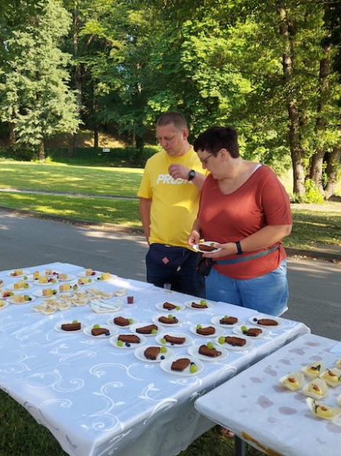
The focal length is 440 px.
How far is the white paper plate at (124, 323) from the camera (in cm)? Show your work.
Opposite edges: (108, 320), (136, 324)
Actual size ≈ 17.2 cm
Size in pixels = √((136 - 108)² + (324 - 320)²) = 28 px
Depth = focal length · actual size / size in pixels = 440 · 17.2 / 28 = 270.3 cm
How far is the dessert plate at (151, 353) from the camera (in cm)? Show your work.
Opposite edges: (133, 354), (174, 354)
Actual size ≈ 20.1 cm
Size in pixels = 174 - 133 = 41 px
Depth = focal length · actual size / size in pixels = 440 · 20.1 / 41 = 215.7 cm
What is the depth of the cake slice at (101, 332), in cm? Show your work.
Opposite edges: (90, 331), (109, 331)
Actual size ≈ 10.6 cm
Size in pixels = 109 - 90 = 19 px
Depth = focal length · actual size / size in pixels = 440 · 10.6 / 19 = 245.5 cm
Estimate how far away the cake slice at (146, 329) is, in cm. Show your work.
Opposite edges: (135, 331), (158, 328)
Actual size ≈ 13.1 cm
Size in pixels = √((158 - 135)² + (331 - 328)²) = 23 px
Depth = focal length · actual size / size in pixels = 440 · 13.1 / 23 = 250.6 cm
